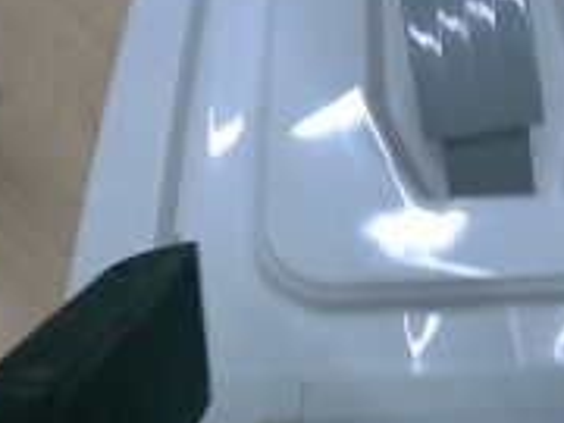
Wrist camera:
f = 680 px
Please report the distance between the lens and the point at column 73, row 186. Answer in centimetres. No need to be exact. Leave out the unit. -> 33
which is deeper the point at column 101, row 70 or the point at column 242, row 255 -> point at column 101, row 70
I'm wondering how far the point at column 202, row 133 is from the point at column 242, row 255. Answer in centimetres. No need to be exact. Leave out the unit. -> 4
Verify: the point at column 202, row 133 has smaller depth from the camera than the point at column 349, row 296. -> Nope
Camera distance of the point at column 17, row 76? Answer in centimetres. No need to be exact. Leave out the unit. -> 37
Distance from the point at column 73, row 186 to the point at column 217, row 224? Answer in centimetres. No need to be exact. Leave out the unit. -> 18
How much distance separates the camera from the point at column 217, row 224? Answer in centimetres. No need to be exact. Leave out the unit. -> 17
